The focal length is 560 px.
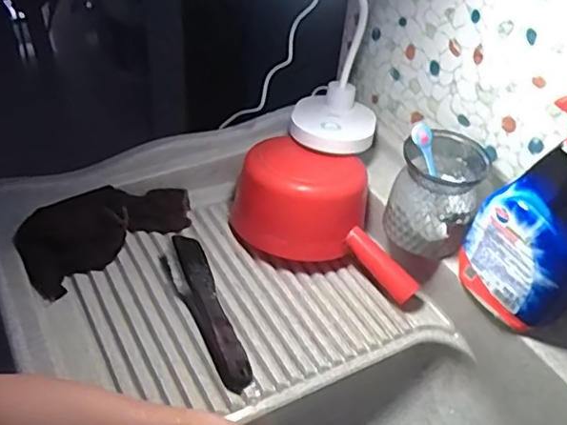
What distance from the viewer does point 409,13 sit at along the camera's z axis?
732mm

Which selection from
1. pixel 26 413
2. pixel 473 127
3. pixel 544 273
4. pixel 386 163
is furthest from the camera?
pixel 386 163

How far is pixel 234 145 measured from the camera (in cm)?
82.7

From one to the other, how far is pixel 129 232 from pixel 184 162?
13.4 centimetres

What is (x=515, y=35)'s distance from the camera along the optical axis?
602mm

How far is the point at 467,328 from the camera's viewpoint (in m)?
0.68

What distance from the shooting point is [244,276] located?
705 mm

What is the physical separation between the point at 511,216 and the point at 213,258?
0.35m

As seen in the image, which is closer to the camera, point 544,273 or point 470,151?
point 544,273

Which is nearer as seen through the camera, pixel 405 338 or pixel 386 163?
pixel 405 338

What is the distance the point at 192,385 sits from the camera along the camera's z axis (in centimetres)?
58.8

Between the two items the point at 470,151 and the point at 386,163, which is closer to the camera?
the point at 470,151

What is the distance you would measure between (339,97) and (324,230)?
0.751 feet

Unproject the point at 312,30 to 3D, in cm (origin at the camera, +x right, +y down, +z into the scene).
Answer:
(3.7, -23.3, 71.5)

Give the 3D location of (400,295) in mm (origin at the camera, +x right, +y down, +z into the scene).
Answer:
(150, 107, 710)

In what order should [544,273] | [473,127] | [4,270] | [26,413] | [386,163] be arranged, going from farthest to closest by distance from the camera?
[386,163] → [473,127] → [4,270] → [544,273] → [26,413]

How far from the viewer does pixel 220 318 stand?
63.2 centimetres

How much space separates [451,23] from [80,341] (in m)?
0.56

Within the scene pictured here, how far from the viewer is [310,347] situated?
643 mm

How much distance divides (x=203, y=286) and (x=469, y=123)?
38.7 cm

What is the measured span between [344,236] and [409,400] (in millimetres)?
223

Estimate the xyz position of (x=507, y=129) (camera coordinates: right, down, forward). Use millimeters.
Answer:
(264, -98, 650)

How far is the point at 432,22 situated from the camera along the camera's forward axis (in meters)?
0.71
